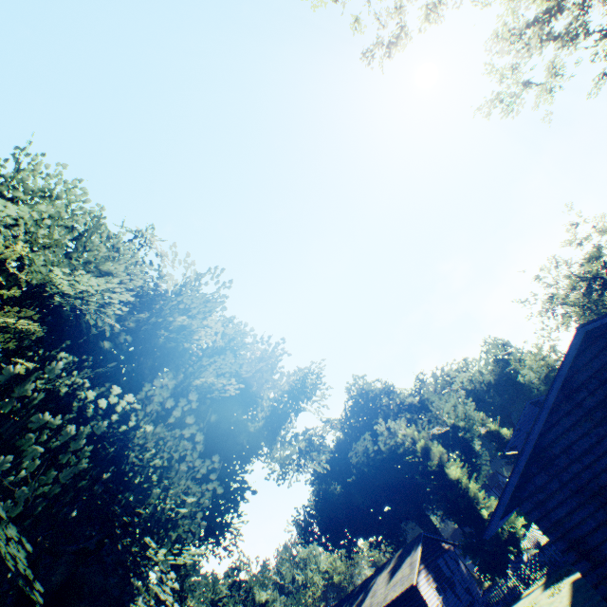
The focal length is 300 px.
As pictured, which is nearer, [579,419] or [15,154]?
[579,419]

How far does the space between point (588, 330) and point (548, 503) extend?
5.06 metres

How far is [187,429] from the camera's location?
15.7 metres

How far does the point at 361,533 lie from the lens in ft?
120

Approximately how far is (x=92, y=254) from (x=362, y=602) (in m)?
35.4

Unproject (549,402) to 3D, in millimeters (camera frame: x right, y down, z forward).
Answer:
(7191, 2896, 8867)

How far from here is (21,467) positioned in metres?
11.5

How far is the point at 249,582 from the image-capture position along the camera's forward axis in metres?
51.4

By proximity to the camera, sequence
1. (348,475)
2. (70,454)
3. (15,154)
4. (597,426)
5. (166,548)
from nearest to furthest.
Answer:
(597,426) < (70,454) < (166,548) < (15,154) < (348,475)

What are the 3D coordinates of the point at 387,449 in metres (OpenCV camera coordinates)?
(10.77, 18.68, 38.94)

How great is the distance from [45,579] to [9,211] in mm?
16578

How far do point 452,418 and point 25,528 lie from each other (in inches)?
1879

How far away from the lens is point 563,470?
859cm

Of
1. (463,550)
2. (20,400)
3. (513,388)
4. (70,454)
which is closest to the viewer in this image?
(70,454)

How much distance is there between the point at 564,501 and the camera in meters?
8.39

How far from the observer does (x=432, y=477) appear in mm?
32719

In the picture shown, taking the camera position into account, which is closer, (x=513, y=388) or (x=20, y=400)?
(x=20, y=400)

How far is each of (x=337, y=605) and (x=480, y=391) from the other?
213 ft

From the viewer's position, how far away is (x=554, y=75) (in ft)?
52.1

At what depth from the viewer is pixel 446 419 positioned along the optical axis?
44.9 m

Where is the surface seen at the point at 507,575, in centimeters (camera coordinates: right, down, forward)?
(1761, 2342, 2616)

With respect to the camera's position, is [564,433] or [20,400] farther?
[20,400]

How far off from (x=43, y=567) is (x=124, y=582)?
15.3 feet
